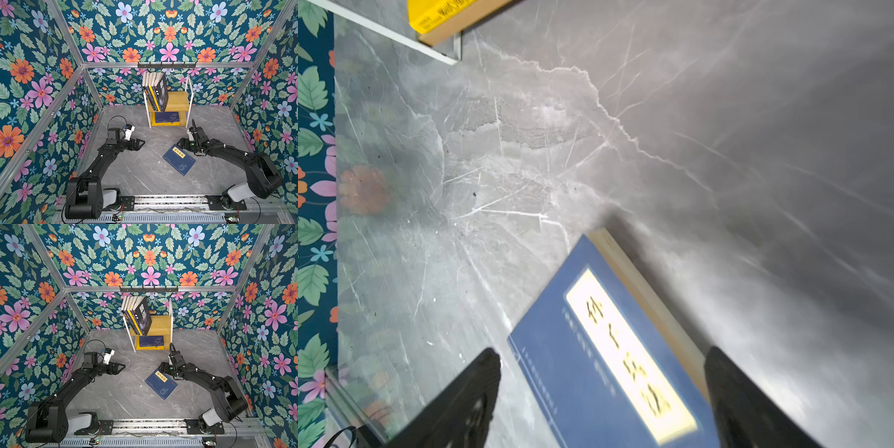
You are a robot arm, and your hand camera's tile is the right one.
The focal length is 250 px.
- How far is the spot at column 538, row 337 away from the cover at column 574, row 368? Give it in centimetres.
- About 3.6 centimetres.
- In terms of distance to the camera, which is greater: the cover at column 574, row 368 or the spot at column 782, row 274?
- My answer is the cover at column 574, row 368.
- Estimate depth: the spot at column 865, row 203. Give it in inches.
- Depth: 4.0 inches.
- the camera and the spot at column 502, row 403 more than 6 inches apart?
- Yes.
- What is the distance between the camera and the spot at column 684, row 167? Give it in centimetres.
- Roughly 14.3 centimetres.
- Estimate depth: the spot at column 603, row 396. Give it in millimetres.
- About 166 millimetres from the camera.
